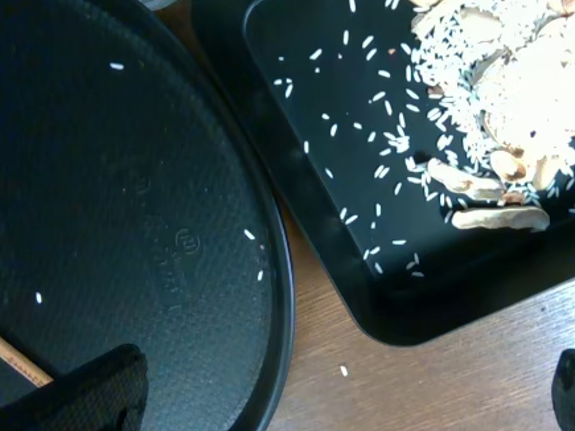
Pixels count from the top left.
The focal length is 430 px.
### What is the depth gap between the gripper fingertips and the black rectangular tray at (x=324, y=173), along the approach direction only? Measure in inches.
5.4 inches

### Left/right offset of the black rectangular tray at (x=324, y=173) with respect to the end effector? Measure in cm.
left: 1.3 centimeters

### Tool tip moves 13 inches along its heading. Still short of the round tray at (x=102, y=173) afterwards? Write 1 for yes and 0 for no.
0

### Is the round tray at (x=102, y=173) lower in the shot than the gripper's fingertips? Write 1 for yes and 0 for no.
0

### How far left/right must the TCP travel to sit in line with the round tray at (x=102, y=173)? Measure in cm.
left: 13.5 centimeters

